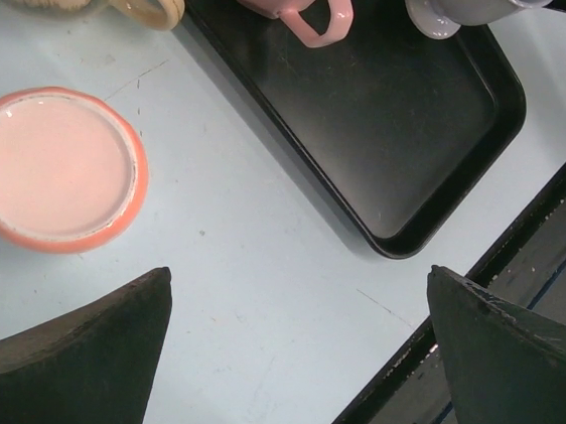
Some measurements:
[request] depth relative to the camera, the peach mug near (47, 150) vs the tray near (394, 106): farther or closer?
[reply] Closer
[request] In this photo, is the gripper on the left or the right side of the peach mug?
[reply] Right
[request] So in this shot, is the peach mug right or left of the tray near (394, 106)?
[reply] Left
